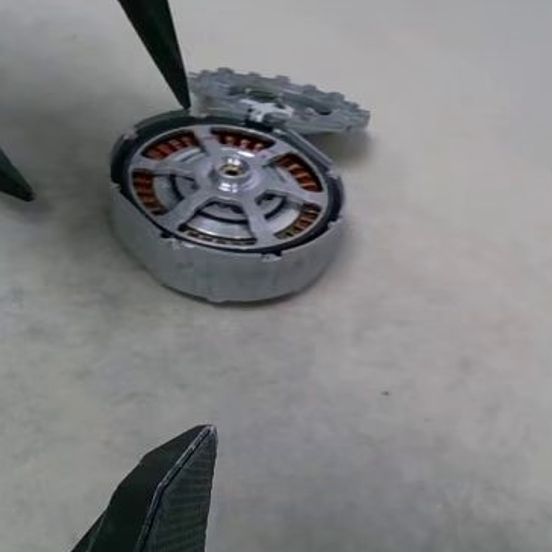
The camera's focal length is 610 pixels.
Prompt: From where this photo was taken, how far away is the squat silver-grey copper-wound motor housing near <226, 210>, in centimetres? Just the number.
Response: 22.1

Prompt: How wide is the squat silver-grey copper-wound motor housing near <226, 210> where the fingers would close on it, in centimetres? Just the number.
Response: 8.9

